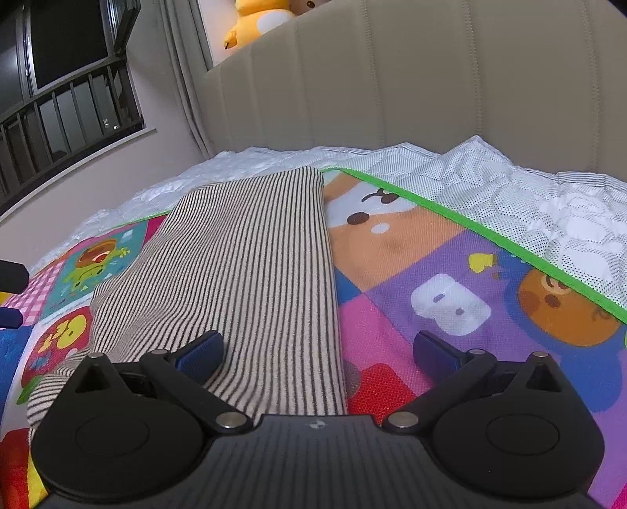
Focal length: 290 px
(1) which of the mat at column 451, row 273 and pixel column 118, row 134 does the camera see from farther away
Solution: pixel column 118, row 134
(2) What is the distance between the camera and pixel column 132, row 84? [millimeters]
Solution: 1278 mm
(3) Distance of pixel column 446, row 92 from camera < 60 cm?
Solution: yes
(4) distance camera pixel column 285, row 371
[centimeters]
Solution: 12.1 cm
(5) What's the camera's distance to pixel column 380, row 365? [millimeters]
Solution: 139 mm
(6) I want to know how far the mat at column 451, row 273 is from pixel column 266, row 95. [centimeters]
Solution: 67.9 cm
